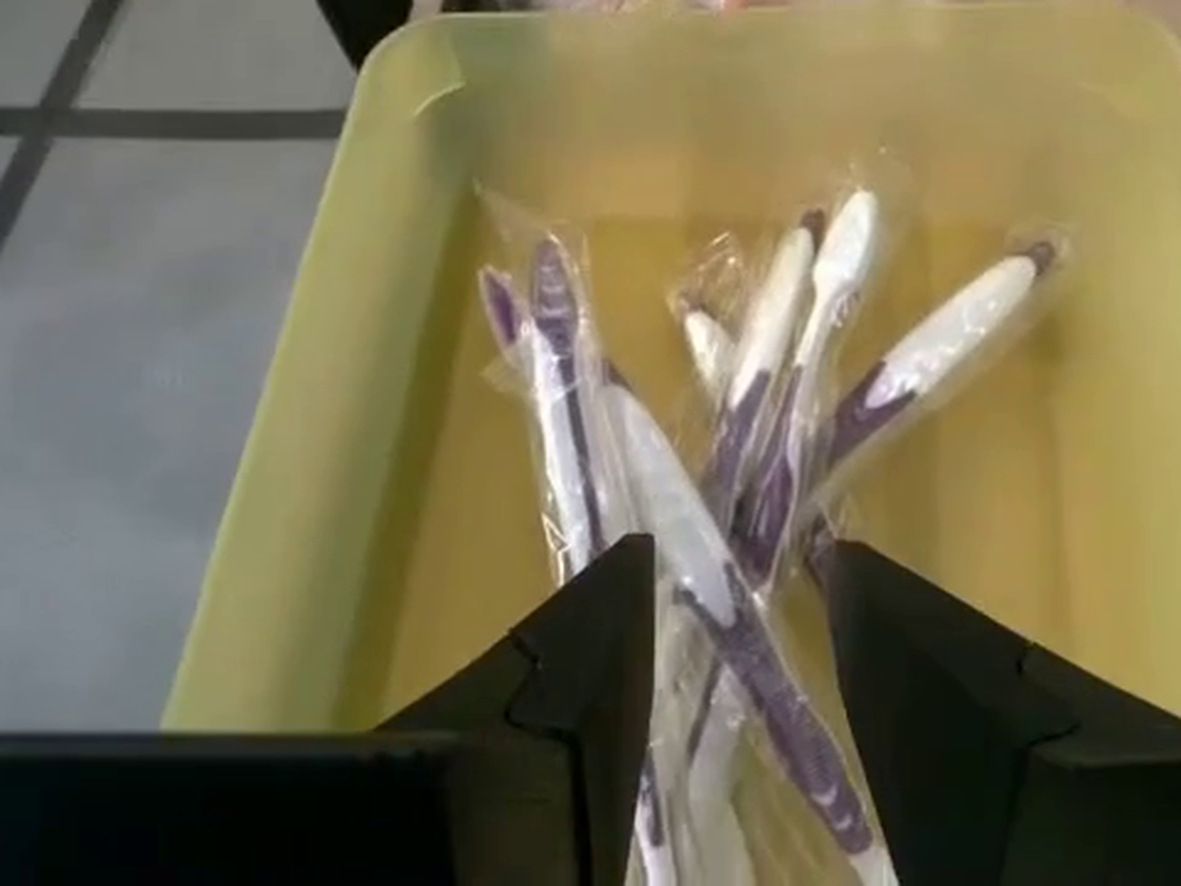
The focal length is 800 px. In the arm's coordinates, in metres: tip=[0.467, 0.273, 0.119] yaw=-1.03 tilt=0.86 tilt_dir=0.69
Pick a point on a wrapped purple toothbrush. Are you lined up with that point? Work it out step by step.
Wrapped purple toothbrush: at (719, 579)
Where the gripper would land, going straight down: (775, 683)
Error right in the image ≈ -0.010 m
Error up in the image ≈ 0.020 m
Image right, in the arm's axes = (cos(yaw), sin(yaw)) = (cos(-1.03), sin(-1.03)) = (0.515, -0.857)
Image up, in the arm's axes = (-sin(yaw), cos(yaw)) = (0.857, 0.515)
Move = error right * image right + error up * image up = -0.010 * (0.515, -0.857) + 0.020 * (0.857, 0.515) = (0.012, 0.019) m
New position = tip + move = (0.467, 0.273) + (0.012, 0.019) = (0.479, 0.292) m
Length of the move = sqrt(0.012^2 + 0.019^2) = 0.022 m
Lined up (within 0.02 m)? 0.022 >= 0.02, so no
